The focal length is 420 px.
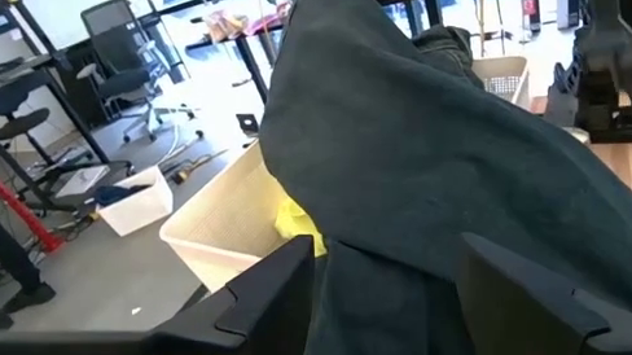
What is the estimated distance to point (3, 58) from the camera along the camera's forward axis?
3.403 metres

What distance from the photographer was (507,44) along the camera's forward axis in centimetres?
303.6

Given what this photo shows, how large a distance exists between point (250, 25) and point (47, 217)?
229.9 centimetres

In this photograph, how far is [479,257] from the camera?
0.286 feet

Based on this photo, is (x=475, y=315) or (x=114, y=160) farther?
(x=114, y=160)

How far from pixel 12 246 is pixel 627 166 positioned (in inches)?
112.00

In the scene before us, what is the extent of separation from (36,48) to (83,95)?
691mm

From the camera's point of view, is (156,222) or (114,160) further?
(114,160)

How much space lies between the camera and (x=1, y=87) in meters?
3.088

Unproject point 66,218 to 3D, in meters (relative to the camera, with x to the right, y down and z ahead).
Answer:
(-1.892, 0.312, 3.289)

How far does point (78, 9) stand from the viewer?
377.4 cm

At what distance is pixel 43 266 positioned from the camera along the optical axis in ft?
9.397

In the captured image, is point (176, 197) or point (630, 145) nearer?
point (630, 145)

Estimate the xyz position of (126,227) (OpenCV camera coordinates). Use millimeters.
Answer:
(-1233, 326, 2803)

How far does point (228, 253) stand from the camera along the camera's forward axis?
0.380 metres

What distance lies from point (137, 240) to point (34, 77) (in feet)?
5.192

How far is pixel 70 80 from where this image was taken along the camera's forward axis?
3.986 meters
